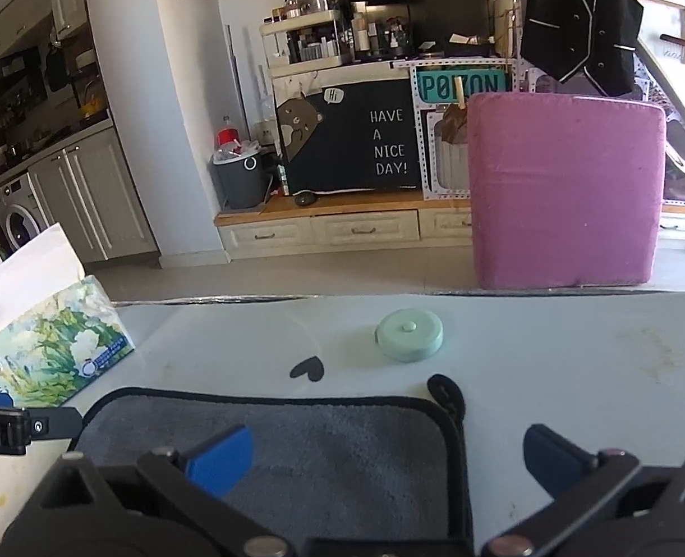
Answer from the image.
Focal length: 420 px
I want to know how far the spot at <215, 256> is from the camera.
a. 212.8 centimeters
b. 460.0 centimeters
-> a
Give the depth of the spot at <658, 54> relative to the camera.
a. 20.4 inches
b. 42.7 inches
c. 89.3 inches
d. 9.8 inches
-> b
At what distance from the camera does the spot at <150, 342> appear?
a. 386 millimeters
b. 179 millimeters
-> a
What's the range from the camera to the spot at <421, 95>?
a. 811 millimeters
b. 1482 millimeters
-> b
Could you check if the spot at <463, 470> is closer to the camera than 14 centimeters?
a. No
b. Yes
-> a
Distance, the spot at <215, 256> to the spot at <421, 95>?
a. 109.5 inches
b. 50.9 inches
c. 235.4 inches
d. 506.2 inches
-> b
